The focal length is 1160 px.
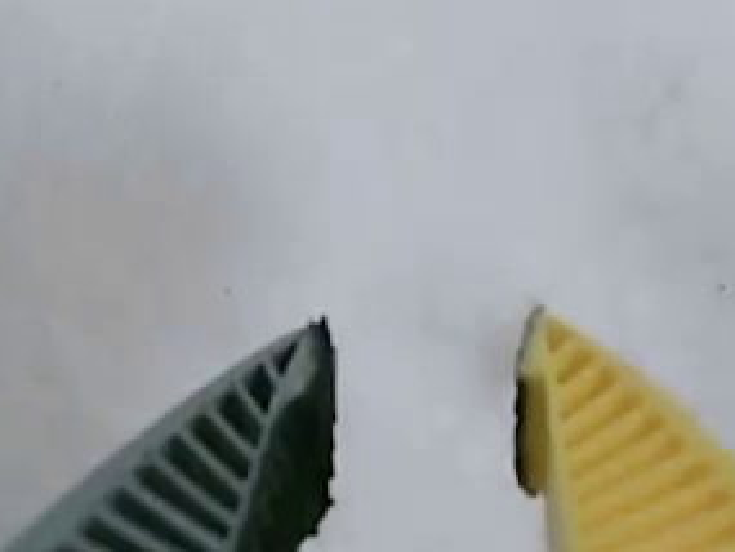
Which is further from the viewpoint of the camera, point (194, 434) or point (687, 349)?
point (687, 349)

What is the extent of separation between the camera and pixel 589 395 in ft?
0.419

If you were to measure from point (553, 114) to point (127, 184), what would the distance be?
2.87 inches

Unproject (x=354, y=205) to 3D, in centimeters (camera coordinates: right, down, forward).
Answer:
(-0.2, -1.2, 19.3)

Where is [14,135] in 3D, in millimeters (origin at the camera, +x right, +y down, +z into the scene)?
(-57, -23, 190)

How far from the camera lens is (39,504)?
0.601ft

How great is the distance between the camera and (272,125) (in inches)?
7.64

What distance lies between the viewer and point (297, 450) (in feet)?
0.380

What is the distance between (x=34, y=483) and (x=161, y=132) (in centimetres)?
5.8

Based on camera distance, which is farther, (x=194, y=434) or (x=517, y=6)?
(x=517, y=6)

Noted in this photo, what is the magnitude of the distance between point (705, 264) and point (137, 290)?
95 mm

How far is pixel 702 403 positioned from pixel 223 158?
0.089 metres

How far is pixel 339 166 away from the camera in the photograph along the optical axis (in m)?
0.194

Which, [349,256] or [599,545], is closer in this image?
[599,545]

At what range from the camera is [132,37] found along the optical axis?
0.194 meters

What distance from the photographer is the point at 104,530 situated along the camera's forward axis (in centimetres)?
9.9

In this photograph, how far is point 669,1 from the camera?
20.3cm

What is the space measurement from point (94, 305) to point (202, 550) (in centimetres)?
9.5

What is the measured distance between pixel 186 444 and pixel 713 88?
131mm

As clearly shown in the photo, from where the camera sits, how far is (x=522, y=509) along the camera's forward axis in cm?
18.9

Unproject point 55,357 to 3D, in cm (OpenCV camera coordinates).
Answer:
(-4.9, 1.2, 18.6)
